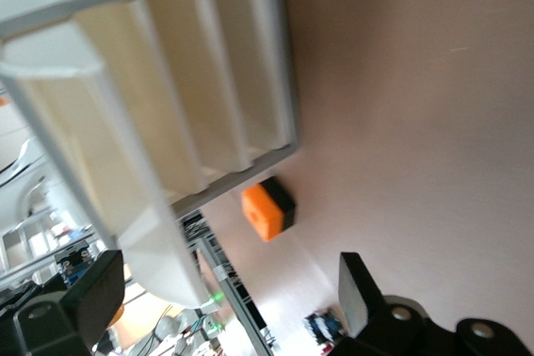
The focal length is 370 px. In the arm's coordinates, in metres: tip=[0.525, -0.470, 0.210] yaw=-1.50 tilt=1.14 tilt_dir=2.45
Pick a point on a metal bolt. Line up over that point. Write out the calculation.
Metal bolt: pixel (480, 330)
Where the gripper would land: (502, 95)
Gap right in the picture ≈ 0.073 m, after correcting for the viewing angle (in raw pixels, the point is left of the landing spot)
Gap up in the picture ≈ 0.056 m, after correcting for the viewing angle (in raw pixels, the point is below the landing spot)
Picture right, in the arm's axes = (cos(yaw), sin(yaw)) = (cos(-1.50), sin(-1.50)) = (0.071, -0.997)
Picture up, in the arm's axes = (-sin(yaw), cos(yaw)) = (0.997, 0.071)
Move = gap right * picture right + gap up * picture up = 0.073 * (0.071, -0.997) + 0.056 * (0.997, 0.071) = (0.061, -0.069) m
New position = tip + move = (0.525, -0.470) + (0.061, -0.069) = (0.586, -0.539) m
Distance to move = sqrt(0.061^2 + (-0.069)^2) = 0.092 m
Lined up before moving (within 0.02 m)? 0.092 >= 0.02, so no
